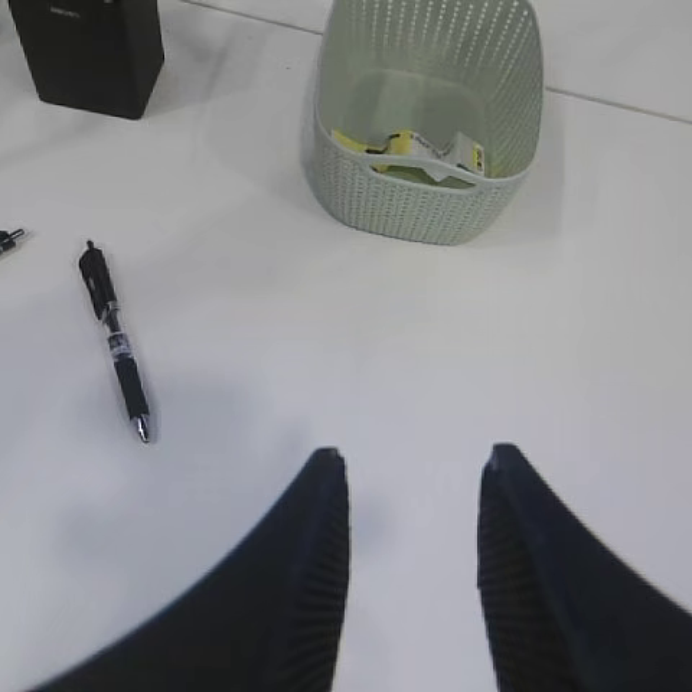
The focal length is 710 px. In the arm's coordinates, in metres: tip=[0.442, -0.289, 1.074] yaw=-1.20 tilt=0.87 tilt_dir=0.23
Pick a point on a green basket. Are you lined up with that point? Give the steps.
Green basket: at (423, 202)
Spot straight below the gripper: (308, 591)
Error right in the picture: about 0.060 m
Error up in the picture: about 0.235 m
Picture right, in the arm's axes = (cos(yaw), sin(yaw)) = (cos(-1.20), sin(-1.20)) = (0.362, -0.932)
Picture up, in the arm's axes = (-sin(yaw), cos(yaw)) = (0.932, 0.362)
Move = error right * picture right + error up * picture up = 0.060 * (0.362, -0.932) + 0.235 * (0.932, 0.362) = (0.241, 0.029) m
Goal = tip + move = (0.442, -0.289) + (0.241, 0.029) = (0.683, -0.260) m
Distance to move = sqrt(0.241^2 + 0.029^2) = 0.243 m
Lined up (within 0.02 m)? 0.243 >= 0.02, so no
